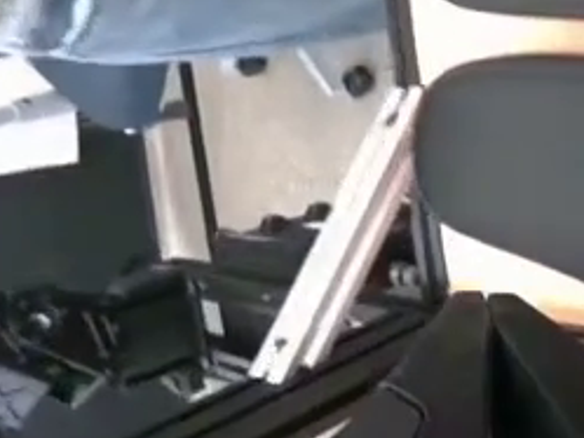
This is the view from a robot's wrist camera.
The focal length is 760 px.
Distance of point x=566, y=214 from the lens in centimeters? About 28.6 centimetres from the camera.
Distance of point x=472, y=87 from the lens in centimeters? About 30.8 centimetres from the camera.
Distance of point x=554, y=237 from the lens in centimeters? About 29.4 centimetres from the camera.
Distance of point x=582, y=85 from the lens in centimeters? About 26.8 centimetres from the camera.
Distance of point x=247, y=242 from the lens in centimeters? About 56.4 centimetres from the camera.
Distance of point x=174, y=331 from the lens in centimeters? About 55.9 centimetres from the camera.
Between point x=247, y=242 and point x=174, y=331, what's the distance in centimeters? Close to 8.0 centimetres.
